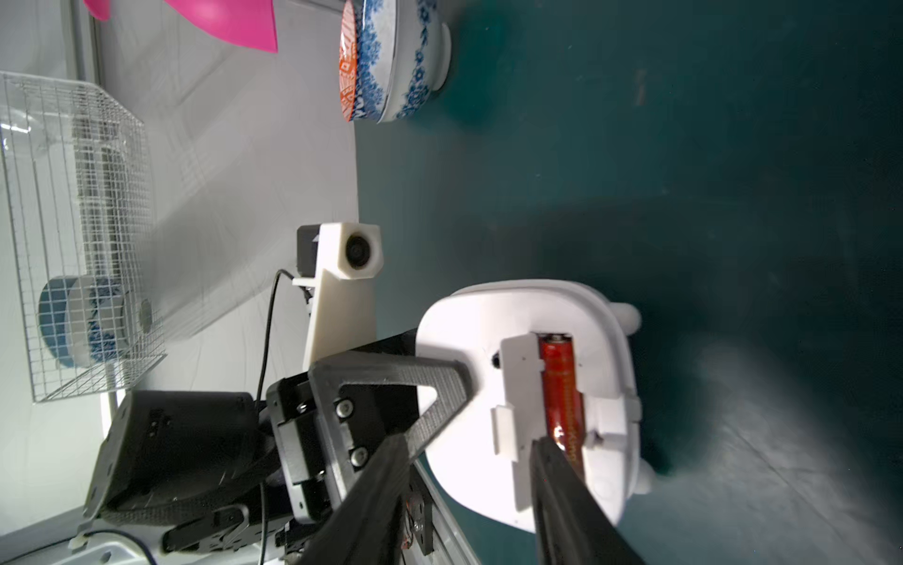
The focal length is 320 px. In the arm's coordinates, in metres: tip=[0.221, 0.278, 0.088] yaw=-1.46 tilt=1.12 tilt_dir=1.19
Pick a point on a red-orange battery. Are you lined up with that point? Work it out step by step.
Red-orange battery: at (566, 426)
Where the gripper would land, going straight down: (512, 448)
Offset right in the picture ≈ 0.006 m
Offset up in the picture ≈ 0.005 m
Picture right, in the arm's axes = (cos(yaw), sin(yaw)) = (cos(-1.46), sin(-1.46)) = (0.111, -0.994)
Picture up, in the arm's axes = (-sin(yaw), cos(yaw)) = (0.994, 0.111)
Move = offset right × picture right + offset up × picture up = 0.006 × (0.111, -0.994) + 0.005 × (0.994, 0.111) = (0.006, -0.005) m
Goal = tip + move = (0.221, 0.278) + (0.006, -0.005) = (0.227, 0.273) m
Distance to move = √(0.006² + (-0.005)²) = 0.008 m
Lined up (within 0.02 m)? 0.008 < 0.02, so yes
